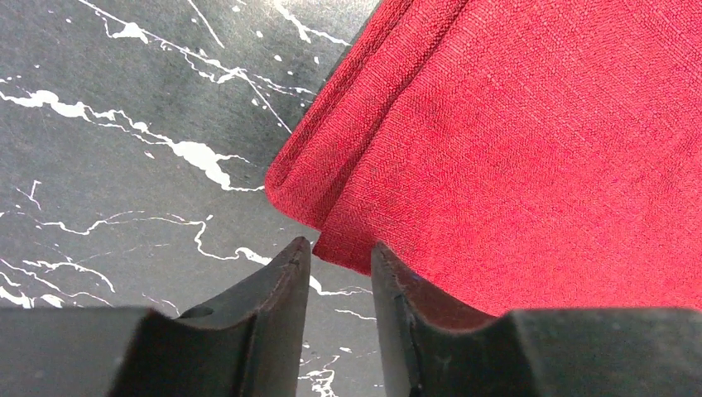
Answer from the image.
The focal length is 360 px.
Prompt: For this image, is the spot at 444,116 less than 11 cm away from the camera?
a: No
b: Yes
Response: a

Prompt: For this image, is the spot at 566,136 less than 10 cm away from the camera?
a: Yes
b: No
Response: b

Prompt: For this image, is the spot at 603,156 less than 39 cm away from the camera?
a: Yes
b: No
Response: a

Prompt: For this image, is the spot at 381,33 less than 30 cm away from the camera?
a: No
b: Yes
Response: b

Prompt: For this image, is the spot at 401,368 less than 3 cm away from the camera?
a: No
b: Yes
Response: a

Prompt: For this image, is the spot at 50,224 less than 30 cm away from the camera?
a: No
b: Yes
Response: b

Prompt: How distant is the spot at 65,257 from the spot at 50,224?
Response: 2 cm

